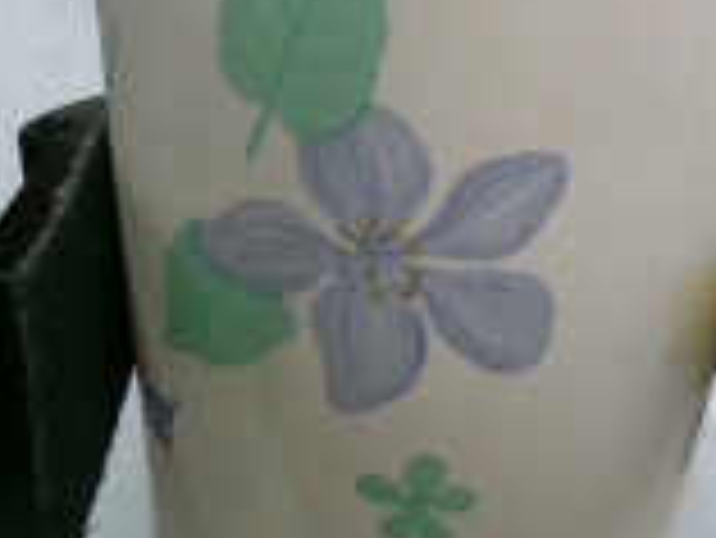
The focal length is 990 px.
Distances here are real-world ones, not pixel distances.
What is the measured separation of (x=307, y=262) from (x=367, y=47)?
0.017 meters

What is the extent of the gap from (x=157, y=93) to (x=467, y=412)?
0.033 m

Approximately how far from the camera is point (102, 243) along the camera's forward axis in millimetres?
85

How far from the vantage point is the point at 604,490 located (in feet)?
0.275

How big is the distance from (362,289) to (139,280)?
0.021 metres

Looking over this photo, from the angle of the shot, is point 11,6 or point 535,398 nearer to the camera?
point 535,398

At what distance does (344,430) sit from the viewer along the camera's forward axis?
7.7 cm

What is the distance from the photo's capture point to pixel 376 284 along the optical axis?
2.84 inches

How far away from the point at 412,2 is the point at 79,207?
34 millimetres

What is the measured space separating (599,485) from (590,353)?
13 mm

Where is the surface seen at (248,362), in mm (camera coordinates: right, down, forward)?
(-9, 7, 78)

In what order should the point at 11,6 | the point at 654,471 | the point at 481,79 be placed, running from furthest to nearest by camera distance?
the point at 11,6, the point at 654,471, the point at 481,79

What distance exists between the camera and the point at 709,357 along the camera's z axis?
87 mm

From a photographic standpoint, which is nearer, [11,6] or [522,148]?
[522,148]

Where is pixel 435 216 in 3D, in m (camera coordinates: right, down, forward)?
(0.005, -0.004, 0.070)

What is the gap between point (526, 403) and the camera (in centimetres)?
7.7

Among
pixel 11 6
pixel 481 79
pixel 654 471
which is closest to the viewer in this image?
pixel 481 79

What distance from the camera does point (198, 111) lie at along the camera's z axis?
0.070m

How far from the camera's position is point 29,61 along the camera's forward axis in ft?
0.714

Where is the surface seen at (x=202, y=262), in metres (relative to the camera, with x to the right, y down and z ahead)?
(-0.012, -0.001, 0.076)

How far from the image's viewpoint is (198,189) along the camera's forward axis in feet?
0.240
